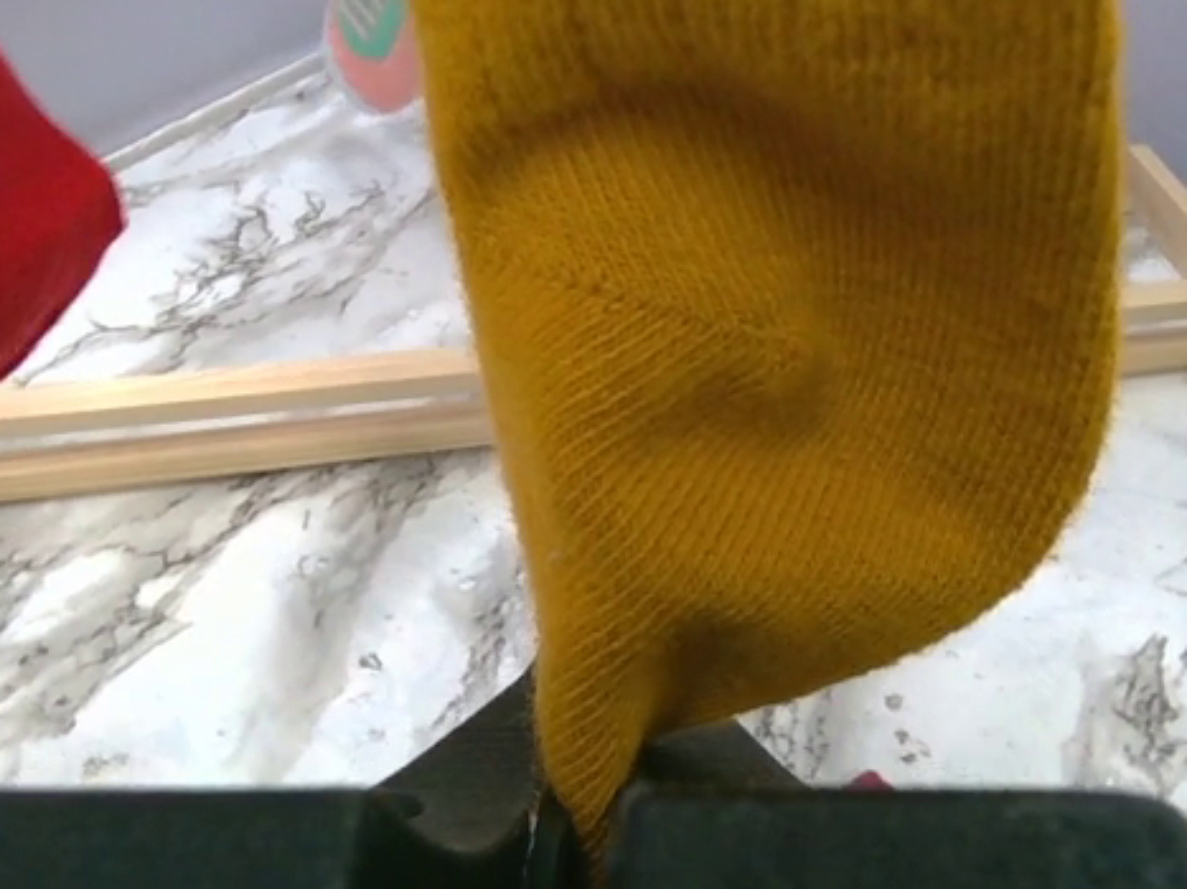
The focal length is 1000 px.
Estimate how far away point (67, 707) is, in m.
0.298
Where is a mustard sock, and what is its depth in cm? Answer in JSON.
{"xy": [779, 128], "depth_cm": 6.8}
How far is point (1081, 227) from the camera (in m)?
0.064
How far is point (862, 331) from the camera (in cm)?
7.6
